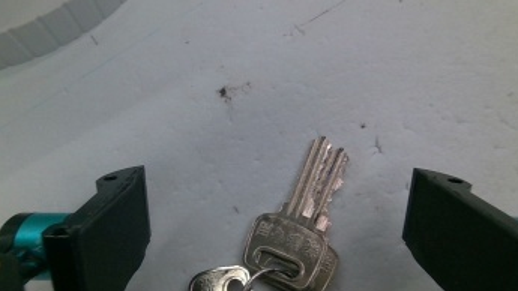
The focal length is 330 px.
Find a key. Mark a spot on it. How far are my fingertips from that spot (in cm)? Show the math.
Where the fingertips would meet: at (274, 186), depth ≈ 11.2 cm
Key: at (287, 242), depth ≈ 10.1 cm
Forward = object depth − fingertip depth = 10.1 − 11.2 = -1.1 cm
Right of the fingertips ≈ 0.3 cm
Down from the fingertips ≈ 1.7 cm
Distance = √(forward² + right² + down²) = √((-1.1)² + 0.3² + 1.7²) = 2.0 cm
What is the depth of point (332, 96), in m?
0.122
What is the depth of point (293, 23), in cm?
13.2
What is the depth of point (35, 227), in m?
0.068
